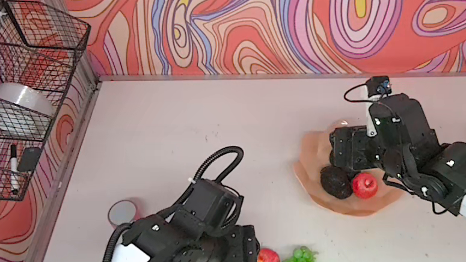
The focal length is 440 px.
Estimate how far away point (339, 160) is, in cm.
72.3
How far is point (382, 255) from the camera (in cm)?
91.4
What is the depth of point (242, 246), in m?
0.726
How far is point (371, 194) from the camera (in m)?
0.948
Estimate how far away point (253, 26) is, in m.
1.156
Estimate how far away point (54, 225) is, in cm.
94.7
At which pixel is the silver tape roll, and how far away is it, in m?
(14, 110), 0.712 m
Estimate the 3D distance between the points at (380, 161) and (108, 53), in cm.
86.8
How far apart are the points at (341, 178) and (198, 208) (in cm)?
41.0
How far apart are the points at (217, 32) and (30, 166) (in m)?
0.585
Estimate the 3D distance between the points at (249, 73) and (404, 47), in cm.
44.2
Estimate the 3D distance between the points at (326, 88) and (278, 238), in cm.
44.7
